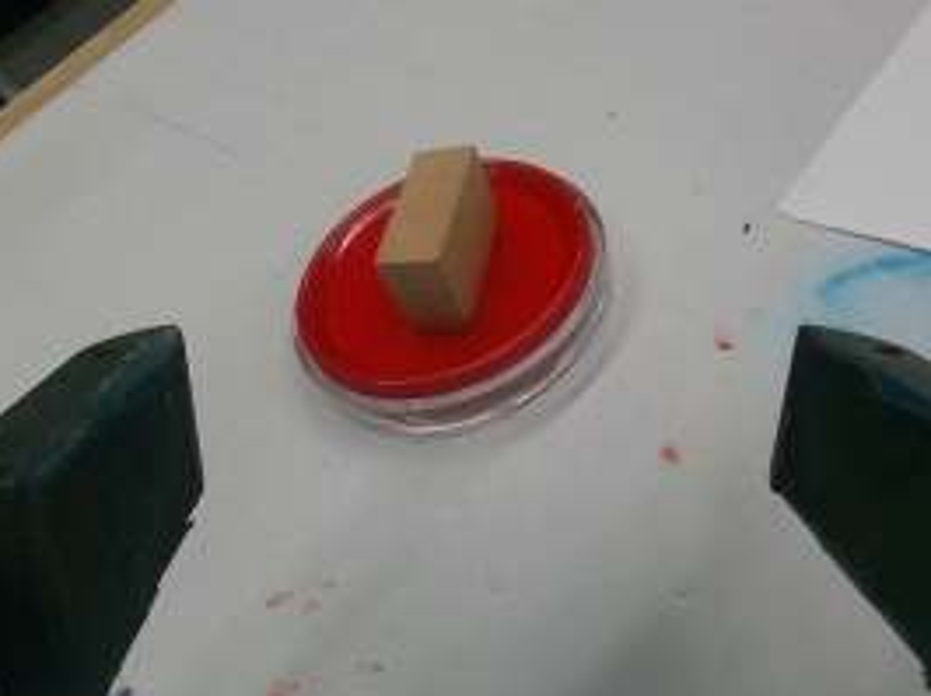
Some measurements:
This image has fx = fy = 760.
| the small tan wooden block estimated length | 4.0 centimetres |
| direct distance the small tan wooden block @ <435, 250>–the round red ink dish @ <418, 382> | 3.0 centimetres |
